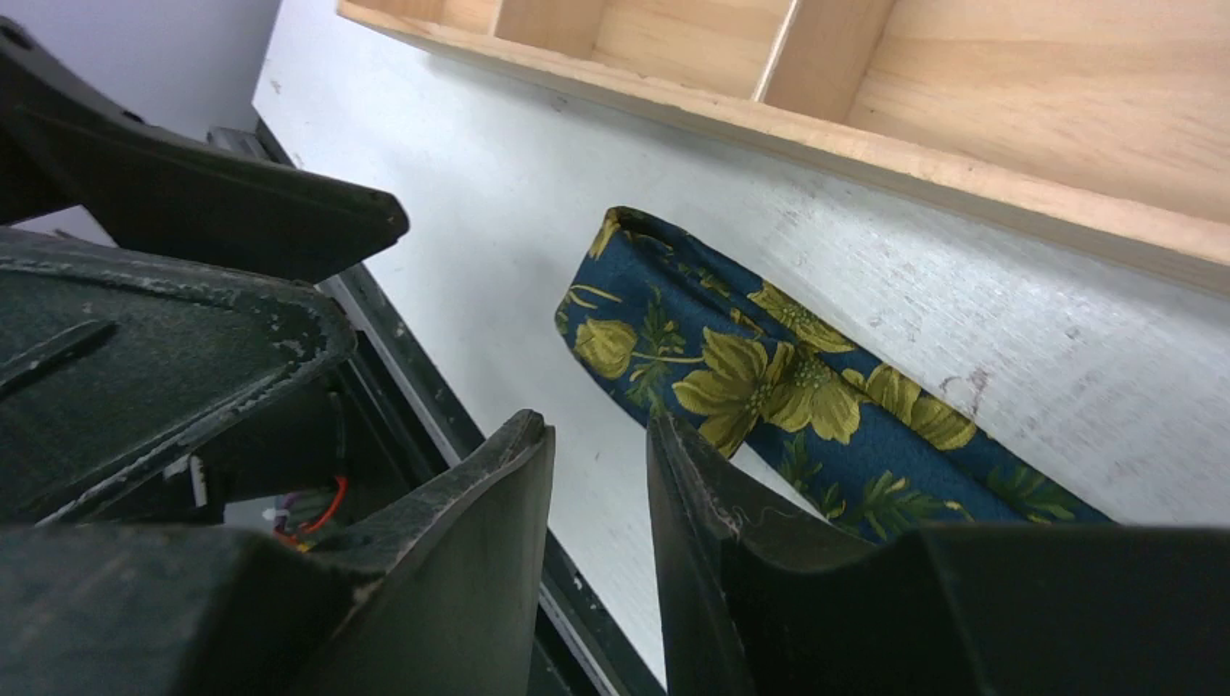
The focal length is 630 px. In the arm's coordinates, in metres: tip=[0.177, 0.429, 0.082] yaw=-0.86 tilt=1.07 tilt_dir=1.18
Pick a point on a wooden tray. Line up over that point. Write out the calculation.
Wooden tray: at (1032, 112)
Going straight down, the gripper lands at: (745, 407)
Error right in the image ≈ 0.082 m
Error up in the image ≈ 0.076 m
Image right, in the arm's axes = (cos(yaw), sin(yaw)) = (cos(-0.86), sin(-0.86)) = (0.652, -0.758)
Image up, in the arm's axes = (-sin(yaw), cos(yaw)) = (0.758, 0.652)
Move = error right × image right + error up × image up = 0.082 × (0.652, -0.758) + 0.076 × (0.758, 0.652) = (0.111, -0.013) m
New position = tip + move = (0.177, 0.429) + (0.111, -0.013) = (0.288, 0.416) m
Length of the move = √(0.111² + (-0.013)²) = 0.112 m
Lined up to begin with (within 0.02 m)? 0.112 ≥ 0.02, so no
